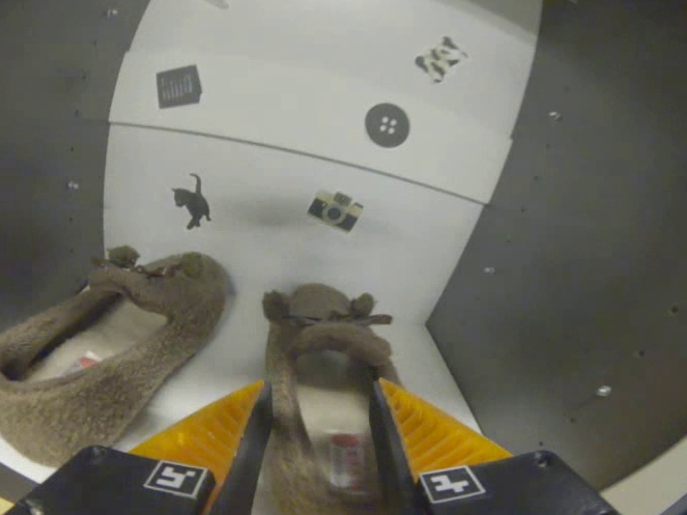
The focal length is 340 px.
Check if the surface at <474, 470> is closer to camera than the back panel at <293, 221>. Yes
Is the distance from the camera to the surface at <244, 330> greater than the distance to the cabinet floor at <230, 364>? Yes
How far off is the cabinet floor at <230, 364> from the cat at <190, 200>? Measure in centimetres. 15.7 centimetres
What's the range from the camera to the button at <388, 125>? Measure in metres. 0.250 metres
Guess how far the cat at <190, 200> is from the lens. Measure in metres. 0.261 metres
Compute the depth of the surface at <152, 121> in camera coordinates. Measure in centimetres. 22.5 centimetres
